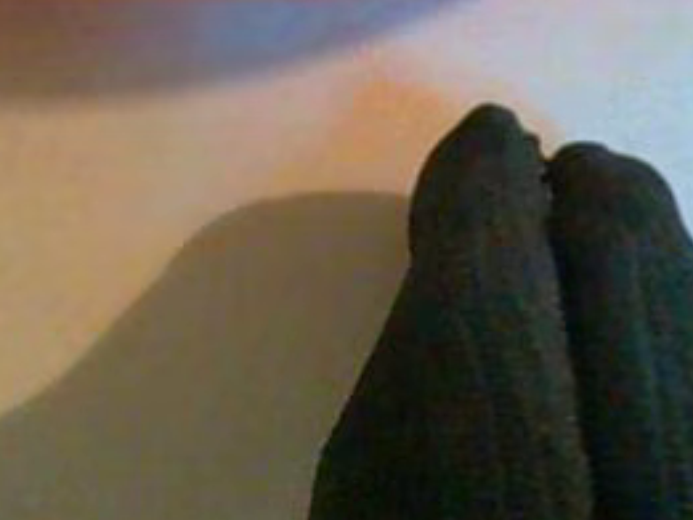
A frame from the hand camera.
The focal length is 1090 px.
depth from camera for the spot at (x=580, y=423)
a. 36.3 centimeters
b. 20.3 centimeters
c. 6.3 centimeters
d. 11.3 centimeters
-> c.
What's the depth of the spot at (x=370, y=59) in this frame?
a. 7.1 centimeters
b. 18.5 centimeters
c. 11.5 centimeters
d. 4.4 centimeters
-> c.
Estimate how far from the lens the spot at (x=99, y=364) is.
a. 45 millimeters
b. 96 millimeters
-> b.
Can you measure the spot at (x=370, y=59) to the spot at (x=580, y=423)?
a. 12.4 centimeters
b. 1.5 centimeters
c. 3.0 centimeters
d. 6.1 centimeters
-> d.
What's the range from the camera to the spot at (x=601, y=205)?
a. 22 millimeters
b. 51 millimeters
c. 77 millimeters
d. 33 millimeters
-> c.
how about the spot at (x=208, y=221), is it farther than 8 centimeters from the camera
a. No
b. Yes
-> b.
